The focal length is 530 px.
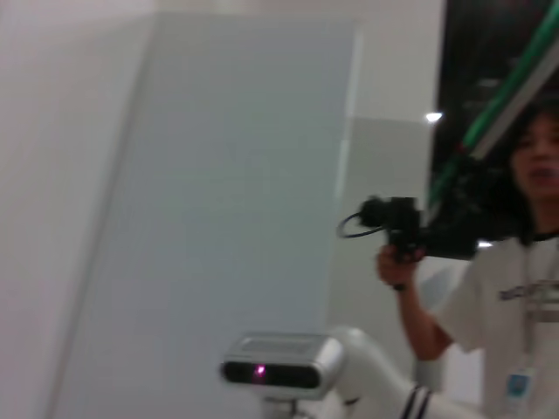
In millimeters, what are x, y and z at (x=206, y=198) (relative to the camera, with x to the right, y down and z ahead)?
(-116, -23, 914)

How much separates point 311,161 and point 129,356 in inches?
17.28

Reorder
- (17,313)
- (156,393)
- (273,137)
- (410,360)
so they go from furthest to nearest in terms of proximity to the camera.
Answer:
(410,360) → (273,137) → (156,393) → (17,313)

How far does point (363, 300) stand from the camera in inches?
78.14

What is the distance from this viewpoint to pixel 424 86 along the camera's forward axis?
2.274 m

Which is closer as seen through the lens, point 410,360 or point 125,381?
point 125,381

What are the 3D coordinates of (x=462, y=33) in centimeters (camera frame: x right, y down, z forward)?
(174.9, -165.6, 497.9)

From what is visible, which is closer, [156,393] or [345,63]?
[156,393]

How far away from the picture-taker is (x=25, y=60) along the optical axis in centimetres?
65.2

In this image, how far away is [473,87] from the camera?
5.542 meters

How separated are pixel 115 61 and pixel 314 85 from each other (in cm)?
35.1

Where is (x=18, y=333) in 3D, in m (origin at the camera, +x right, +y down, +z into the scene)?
(-0.328, 0.157, 0.692)

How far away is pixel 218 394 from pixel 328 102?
537 mm

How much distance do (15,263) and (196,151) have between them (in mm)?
374

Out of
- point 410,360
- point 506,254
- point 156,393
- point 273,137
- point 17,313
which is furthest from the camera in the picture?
point 410,360

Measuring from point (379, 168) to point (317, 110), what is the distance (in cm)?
124.4

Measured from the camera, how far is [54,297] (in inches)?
30.50

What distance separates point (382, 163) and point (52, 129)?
5.320 feet

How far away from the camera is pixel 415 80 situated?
2.287 m

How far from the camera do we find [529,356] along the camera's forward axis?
1.036m

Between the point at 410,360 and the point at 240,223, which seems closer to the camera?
the point at 240,223

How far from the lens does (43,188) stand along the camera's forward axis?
0.715m

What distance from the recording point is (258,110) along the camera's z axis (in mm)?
971
